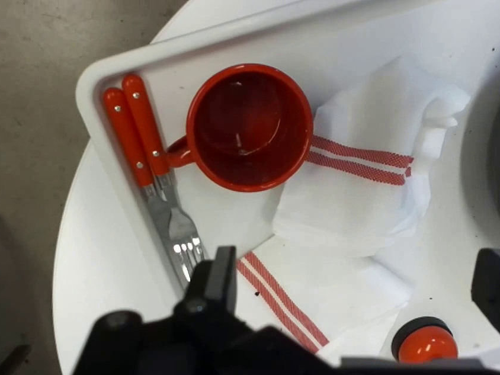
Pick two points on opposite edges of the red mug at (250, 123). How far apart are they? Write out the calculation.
Physical size ≈ 9.0 cm
Endpoints: (231, 189), (267, 66)
Size in pixels = sqrt((267 - 231)^2 + (189 - 66)^2) = 128 px
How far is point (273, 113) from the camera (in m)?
0.368
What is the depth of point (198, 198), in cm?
41.3
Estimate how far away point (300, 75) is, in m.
0.370
